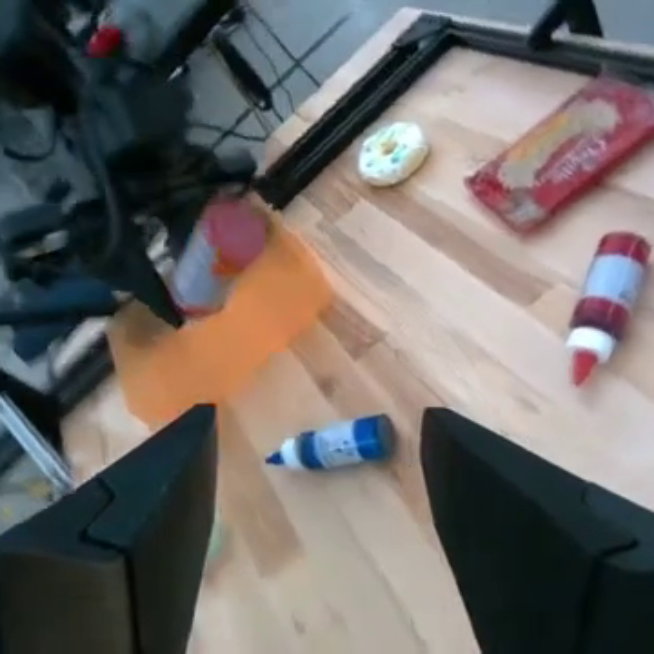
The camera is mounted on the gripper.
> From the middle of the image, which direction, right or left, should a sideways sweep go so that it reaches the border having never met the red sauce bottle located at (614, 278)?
left
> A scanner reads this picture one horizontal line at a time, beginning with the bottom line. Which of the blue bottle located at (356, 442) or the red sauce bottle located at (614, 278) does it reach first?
the blue bottle
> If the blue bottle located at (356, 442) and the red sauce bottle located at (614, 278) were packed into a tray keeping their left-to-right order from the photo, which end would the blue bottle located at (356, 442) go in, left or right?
left
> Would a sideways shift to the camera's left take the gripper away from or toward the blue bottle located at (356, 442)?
away from
